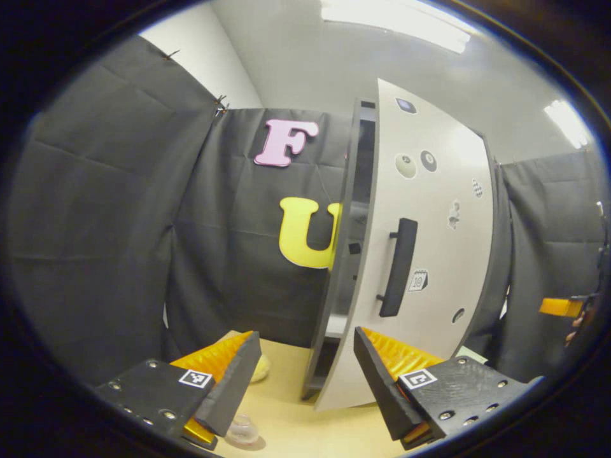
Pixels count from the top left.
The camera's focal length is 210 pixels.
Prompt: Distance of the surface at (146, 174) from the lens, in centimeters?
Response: 67.5 centimeters

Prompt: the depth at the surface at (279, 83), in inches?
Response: 70.3 inches

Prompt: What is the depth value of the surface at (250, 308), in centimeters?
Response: 81.8 centimeters

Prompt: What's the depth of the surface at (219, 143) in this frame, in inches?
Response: 36.5 inches

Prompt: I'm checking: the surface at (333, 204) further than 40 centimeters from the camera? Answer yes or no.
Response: yes

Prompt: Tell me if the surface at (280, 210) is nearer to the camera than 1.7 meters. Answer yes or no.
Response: yes

